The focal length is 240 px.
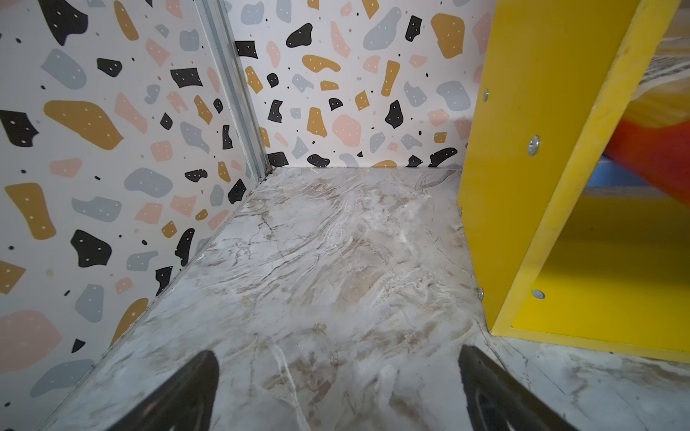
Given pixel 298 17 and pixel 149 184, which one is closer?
pixel 149 184

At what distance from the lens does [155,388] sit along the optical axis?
199 millimetres

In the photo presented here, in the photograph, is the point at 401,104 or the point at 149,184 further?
the point at 401,104

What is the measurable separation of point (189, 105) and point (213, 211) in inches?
6.28

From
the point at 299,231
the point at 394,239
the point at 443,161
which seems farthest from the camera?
the point at 443,161

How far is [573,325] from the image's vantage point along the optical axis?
188mm

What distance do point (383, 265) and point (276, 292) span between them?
0.397ft

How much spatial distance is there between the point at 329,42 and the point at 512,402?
46.8cm

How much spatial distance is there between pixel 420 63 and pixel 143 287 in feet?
1.66

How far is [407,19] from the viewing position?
362mm

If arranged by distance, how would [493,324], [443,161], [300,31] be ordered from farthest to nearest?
[443,161] > [300,31] > [493,324]

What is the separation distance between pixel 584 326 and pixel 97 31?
1.745 ft

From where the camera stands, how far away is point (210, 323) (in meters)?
0.24

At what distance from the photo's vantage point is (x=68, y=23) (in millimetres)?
242

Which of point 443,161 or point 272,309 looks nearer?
point 272,309

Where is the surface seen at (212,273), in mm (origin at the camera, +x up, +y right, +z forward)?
(-52, -156, 293)

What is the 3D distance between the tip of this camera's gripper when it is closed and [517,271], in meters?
0.14

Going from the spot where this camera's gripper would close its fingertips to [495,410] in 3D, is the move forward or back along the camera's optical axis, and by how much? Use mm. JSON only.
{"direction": "back", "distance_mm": 20}

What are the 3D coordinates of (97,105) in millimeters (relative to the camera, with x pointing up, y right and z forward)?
(126, -266, 266)

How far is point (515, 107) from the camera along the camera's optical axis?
6.84 inches

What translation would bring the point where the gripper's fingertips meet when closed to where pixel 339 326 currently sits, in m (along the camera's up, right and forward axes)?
(-0.034, 0.000, 0.128)

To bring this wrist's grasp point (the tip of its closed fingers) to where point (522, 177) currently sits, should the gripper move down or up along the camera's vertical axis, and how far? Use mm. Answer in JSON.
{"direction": "up", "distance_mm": 81}

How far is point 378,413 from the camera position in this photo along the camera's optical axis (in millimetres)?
169

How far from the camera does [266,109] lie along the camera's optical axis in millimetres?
470

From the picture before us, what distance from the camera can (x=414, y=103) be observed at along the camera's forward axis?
42.1cm

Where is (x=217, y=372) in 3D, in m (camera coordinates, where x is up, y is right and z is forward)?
(-0.053, -0.048, 0.095)

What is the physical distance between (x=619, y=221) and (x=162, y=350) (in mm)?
483
